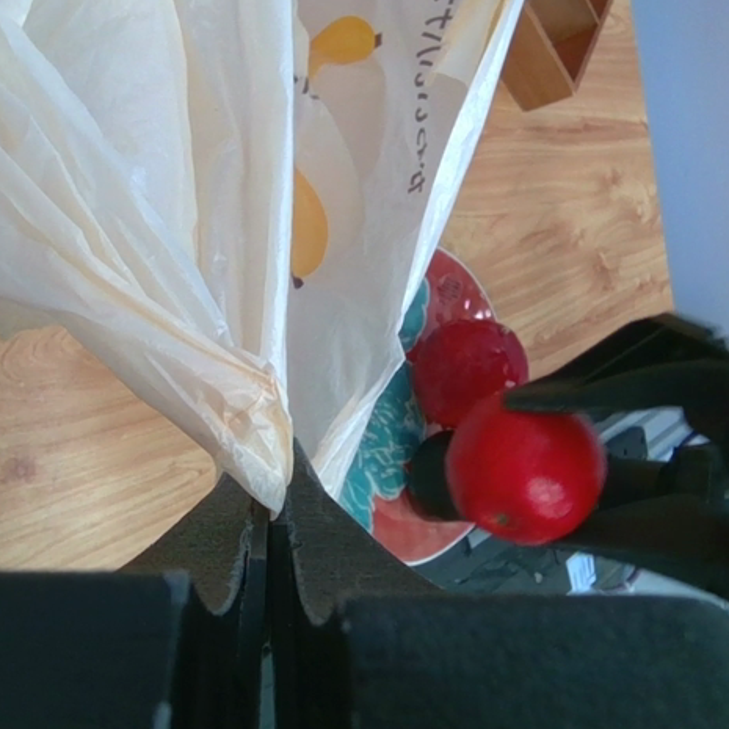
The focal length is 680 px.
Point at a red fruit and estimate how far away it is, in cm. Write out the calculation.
Position in the image: (527, 460)
Endpoints: (447, 453), (600, 493)
Apparent span = √((600 - 447)² + (493 - 453)²) = 158 px
Actual span ≈ 7.3 cm
Distance = focal length × actual span / apparent span = 680 × 7.3 / 158 = 31.4 cm
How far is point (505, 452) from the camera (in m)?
0.322
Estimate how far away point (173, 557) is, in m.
0.083
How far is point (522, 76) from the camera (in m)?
0.563
